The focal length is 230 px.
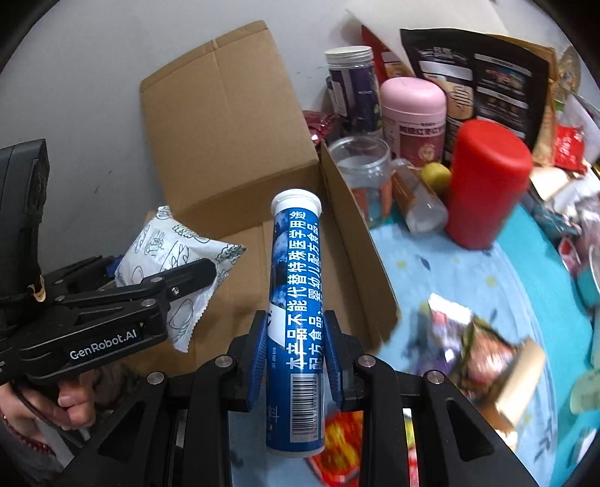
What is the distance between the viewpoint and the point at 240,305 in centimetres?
29.7

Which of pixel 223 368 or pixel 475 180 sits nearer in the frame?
pixel 223 368

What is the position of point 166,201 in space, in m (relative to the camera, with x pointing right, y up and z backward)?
(-0.191, 0.080, -0.299)

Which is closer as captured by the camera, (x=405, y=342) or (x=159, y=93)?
(x=405, y=342)

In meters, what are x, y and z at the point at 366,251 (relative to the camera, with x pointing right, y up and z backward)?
(0.058, 0.003, -0.182)

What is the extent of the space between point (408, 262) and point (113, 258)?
316 mm

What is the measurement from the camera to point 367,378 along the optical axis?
0.068 metres

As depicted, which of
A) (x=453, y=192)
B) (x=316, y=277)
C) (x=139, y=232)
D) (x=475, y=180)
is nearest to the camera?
(x=316, y=277)

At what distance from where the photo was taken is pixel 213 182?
11.35 inches

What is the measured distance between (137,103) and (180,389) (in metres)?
0.435

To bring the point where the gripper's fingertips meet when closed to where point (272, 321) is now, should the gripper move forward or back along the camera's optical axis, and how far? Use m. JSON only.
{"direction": "back", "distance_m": 0.026}

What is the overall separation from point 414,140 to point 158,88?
15.73 inches

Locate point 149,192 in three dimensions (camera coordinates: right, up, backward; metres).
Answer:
(-0.314, 0.135, -0.415)

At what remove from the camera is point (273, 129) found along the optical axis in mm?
262

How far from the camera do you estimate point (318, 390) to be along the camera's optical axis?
0.294 feet

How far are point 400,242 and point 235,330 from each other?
24.5 centimetres

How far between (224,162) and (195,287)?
0.686 feet

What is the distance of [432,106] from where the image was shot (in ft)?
0.743

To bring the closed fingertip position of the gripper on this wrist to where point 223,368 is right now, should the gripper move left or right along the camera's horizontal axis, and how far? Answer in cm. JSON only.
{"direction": "left", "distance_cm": 2.6}

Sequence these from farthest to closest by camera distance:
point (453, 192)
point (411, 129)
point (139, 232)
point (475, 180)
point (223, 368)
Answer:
point (139, 232), point (411, 129), point (453, 192), point (475, 180), point (223, 368)

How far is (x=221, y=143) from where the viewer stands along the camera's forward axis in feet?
0.885

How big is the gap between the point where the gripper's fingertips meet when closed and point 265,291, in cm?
17.4

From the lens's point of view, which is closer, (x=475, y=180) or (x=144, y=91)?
(x=475, y=180)

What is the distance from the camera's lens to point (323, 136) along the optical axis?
11.13 inches

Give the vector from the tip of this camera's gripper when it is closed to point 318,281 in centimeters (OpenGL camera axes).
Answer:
(1.1, 2.3, 1.2)

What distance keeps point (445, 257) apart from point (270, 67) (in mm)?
341

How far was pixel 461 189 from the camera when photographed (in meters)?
0.204
